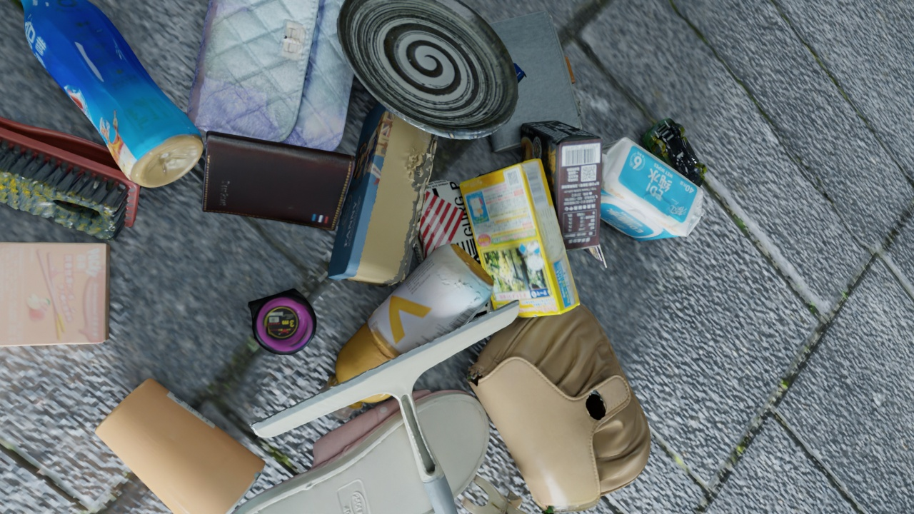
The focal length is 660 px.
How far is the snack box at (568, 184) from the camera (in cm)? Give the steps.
Edge pixels: (563, 122), (567, 250)
Physical size ≈ 12.5 cm
Apparent size = √((567 − 563)² + (250 − 122)²) = 128 px
Distance = focal length × physical size / apparent size = 660 × 12.5 / 128 = 64.5 cm
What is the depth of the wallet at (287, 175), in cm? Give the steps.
Edge pixels: (204, 171), (347, 192)
Physical size ≈ 12.7 cm
Apparent size = √((347 − 204)² + (192 − 171)²) = 145 px
Distance = focal length × physical size / apparent size = 660 × 12.7 / 145 = 57.8 cm
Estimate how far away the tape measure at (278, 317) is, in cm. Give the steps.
Edge pixels: (251, 321), (316, 321)
Physical size ≈ 5.9 cm
Apparent size = 316 − 251 = 65 px
Distance = focal length × physical size / apparent size = 660 × 5.9 / 65 = 59.9 cm
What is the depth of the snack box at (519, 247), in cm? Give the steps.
Edge pixels: (499, 169), (540, 316)
Physical size ≈ 14.3 cm
Apparent size = √((540 − 499)² + (316 − 169)²) = 153 px
Distance = focal length × physical size / apparent size = 660 × 14.3 / 153 = 61.7 cm
